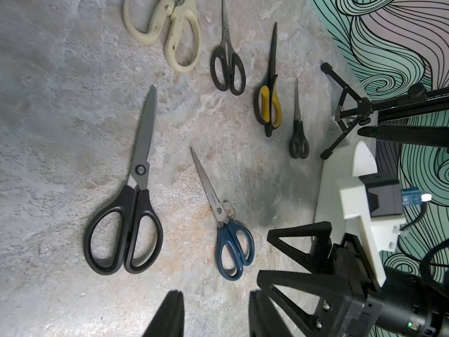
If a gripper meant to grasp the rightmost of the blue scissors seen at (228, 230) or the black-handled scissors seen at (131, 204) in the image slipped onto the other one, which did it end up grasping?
the black-handled scissors

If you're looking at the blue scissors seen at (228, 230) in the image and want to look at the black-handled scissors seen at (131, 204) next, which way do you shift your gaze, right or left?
left

